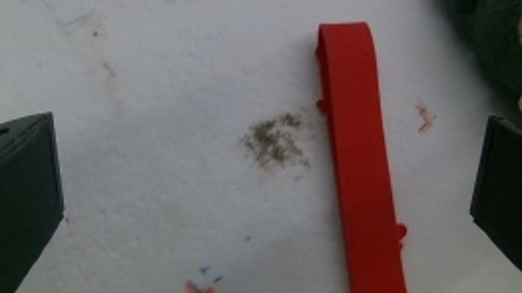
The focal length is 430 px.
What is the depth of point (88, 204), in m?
0.135
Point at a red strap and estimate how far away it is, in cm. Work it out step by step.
Pixel: (351, 102)
Endpoints: (339, 189), (388, 181)
Size in pixels = √((388 − 339)² + (189 − 181)²) = 50 px
Physical size ≈ 1.6 cm
Distance = focal length × physical size / size in pixels = 430 × 1.6 / 50 = 13.8 cm
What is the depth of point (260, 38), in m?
0.163
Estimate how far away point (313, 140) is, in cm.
14.9
